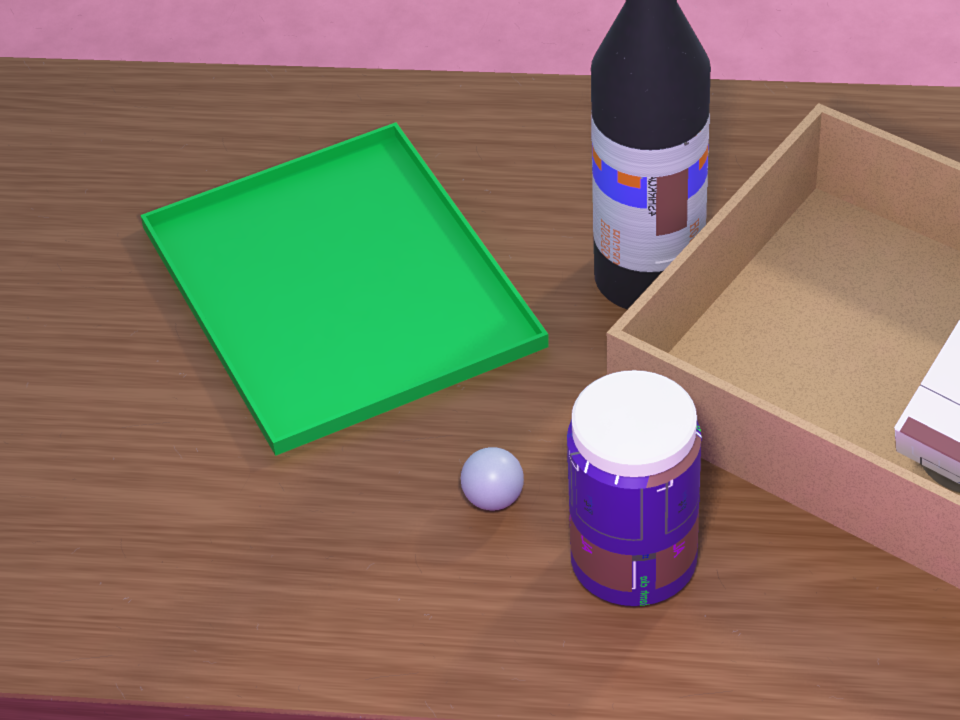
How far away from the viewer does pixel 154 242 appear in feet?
5.578

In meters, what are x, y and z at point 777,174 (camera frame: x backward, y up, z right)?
(-1.641, 0.126, 0.202)

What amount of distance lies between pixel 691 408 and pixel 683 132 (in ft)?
0.704

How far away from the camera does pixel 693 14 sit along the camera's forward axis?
118.47 inches

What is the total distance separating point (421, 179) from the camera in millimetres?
1738

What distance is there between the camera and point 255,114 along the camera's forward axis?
179.8 cm

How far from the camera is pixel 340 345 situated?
1.632 meters

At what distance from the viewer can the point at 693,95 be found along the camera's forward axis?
1511mm

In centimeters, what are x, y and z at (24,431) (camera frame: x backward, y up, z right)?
(-159.7, -4.7, -30.1)

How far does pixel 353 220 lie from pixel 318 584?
1.049 feet

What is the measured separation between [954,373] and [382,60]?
1.617m

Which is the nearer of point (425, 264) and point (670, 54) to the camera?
point (670, 54)

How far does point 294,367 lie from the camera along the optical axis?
1.620m

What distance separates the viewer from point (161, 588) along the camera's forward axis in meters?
1.504

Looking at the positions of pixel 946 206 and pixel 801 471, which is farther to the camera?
pixel 946 206

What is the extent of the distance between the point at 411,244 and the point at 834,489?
1.223ft

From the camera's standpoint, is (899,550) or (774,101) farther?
(774,101)
